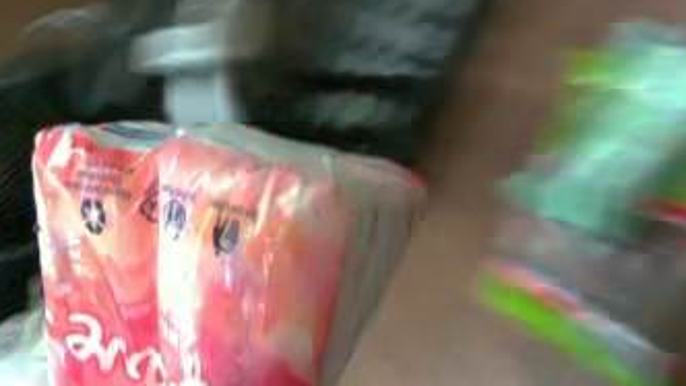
> Find the distance between the spot at (x=81, y=343) and the camera.
A. 9.7 cm
B. 16.0 cm
A
> How much is the distance from the spot at (x=81, y=343) to the spot at (x=602, y=23)?
A. 150.2 cm
B. 46.8 cm
C. 83.9 cm
B
> Does the spot at (x=453, y=197) or the spot at (x=602, y=23) sit farther from the camera?
A. the spot at (x=453, y=197)
B. the spot at (x=602, y=23)
A
> Estimate how far from the lens the spot at (x=496, y=60) is.
A. 30.6 cm
B. 107.8 cm
C. 57.4 cm
C
> Please report the distance between the lens and the spot at (x=313, y=62).
A. 54.1 cm
B. 33.6 cm
C. 20.9 cm
A
> If you measured straight from the spot at (x=496, y=60) to the spot at (x=100, y=376) with a ruler, what would you get?
A. 52.2 cm
B. 82.7 cm
C. 131.1 cm
A
